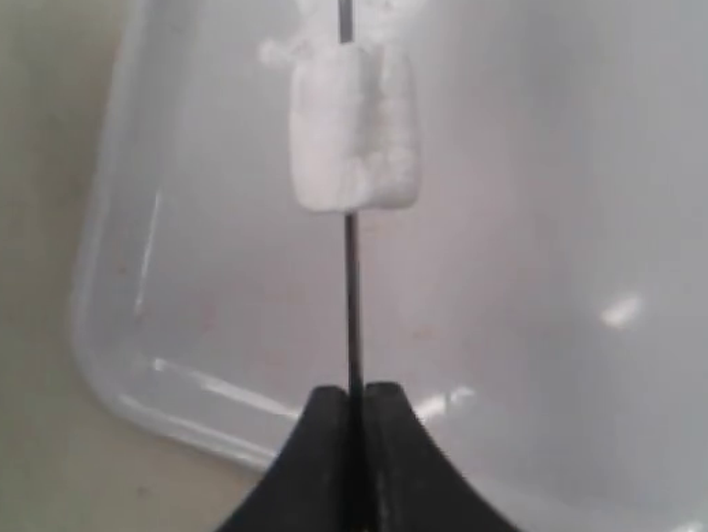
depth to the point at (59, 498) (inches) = 8
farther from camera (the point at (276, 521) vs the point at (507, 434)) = point at (507, 434)
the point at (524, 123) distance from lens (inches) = 7
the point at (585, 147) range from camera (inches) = 7
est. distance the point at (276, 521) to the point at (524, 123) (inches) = 5
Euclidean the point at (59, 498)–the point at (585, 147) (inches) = 7
